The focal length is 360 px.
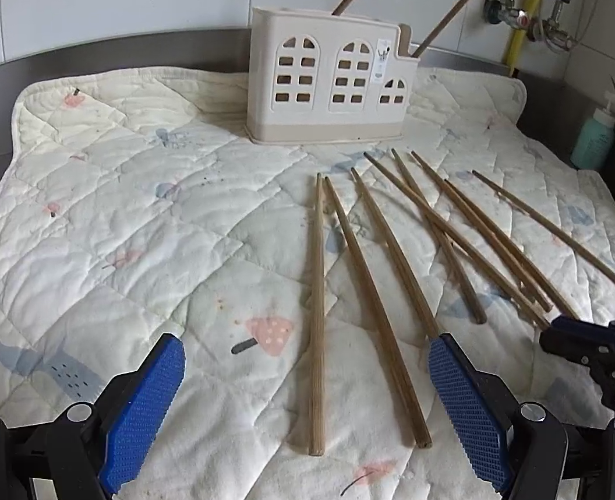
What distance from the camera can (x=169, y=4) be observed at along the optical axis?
0.332m

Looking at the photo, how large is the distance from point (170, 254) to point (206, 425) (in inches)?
4.79

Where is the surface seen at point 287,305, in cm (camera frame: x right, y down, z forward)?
(-1.2, 3.3, 20.9)

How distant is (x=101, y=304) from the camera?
19.0 cm

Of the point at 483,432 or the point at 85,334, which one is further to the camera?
the point at 85,334

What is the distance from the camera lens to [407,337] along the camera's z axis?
7.90 inches

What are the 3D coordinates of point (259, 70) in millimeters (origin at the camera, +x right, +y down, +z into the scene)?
(-48, -177, 323)

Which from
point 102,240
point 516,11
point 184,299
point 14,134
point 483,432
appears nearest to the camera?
point 483,432

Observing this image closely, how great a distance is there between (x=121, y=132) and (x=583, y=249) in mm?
516

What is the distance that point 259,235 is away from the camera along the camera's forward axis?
0.836 feet

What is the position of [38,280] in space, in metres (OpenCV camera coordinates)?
(-0.183, 0.021, 0.193)

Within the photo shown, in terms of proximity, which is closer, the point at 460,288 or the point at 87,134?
the point at 460,288

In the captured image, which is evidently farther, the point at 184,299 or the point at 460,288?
the point at 460,288

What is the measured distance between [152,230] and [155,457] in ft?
0.538

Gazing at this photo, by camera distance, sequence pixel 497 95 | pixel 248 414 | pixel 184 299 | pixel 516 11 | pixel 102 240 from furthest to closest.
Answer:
pixel 497 95 > pixel 516 11 > pixel 102 240 > pixel 184 299 > pixel 248 414

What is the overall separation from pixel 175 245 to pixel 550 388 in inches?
10.49

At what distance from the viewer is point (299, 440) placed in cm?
14.8

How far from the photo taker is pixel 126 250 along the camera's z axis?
0.228 m

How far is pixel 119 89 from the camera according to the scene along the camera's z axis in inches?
13.66

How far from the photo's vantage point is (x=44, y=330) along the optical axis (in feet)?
0.548

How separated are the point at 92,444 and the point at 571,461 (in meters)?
0.111

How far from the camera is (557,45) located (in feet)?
1.430

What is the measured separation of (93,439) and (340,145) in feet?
1.215
